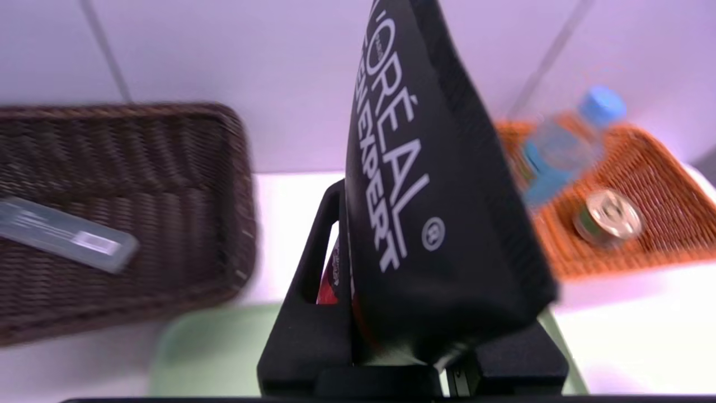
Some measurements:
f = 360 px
### I want to know how far the spot at (584, 116) is from the camera. Report lengths in centimeters. Round it. Tell me briefly.
Its depth is about 32 cm.

### For the brown basket at (184, 184) and the spot at (45, 65), which is farther from the camera? Tell me briefly.
The brown basket at (184, 184), I'd say.

### For this image, determine the depth of the grey flat case at (62, 234). Report lengths in centimeters. Round it. Tell me briefly.
The camera is 33 cm from the grey flat case at (62, 234).

### Say the depth of the spot at (572, 252). Report lengths in centimeters. Round it. Tell me briefly.
I'd say 44 cm.

### Estimate the camera's range to the spot at (593, 293). Report lengths in centimeters. Round it. Tell me briefly.
I'd estimate 42 cm.

### Can you tell me whether the spot at (98, 215) or the spot at (354, 28) is closer to the camera? Tell me briefly.
The spot at (354, 28), I think.

